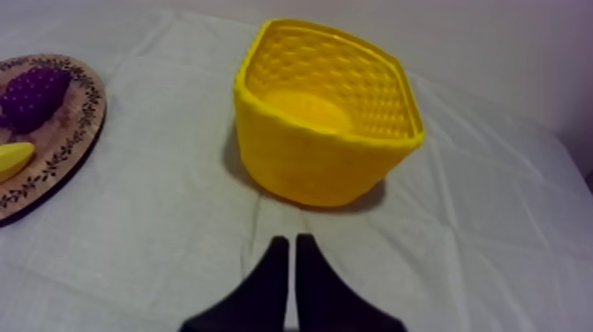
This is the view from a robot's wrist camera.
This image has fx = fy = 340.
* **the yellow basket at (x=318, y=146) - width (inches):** 6.3
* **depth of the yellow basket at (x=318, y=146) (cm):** 27.2
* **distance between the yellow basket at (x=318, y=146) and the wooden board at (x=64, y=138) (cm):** 27.1
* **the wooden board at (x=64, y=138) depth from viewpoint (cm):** 30.1
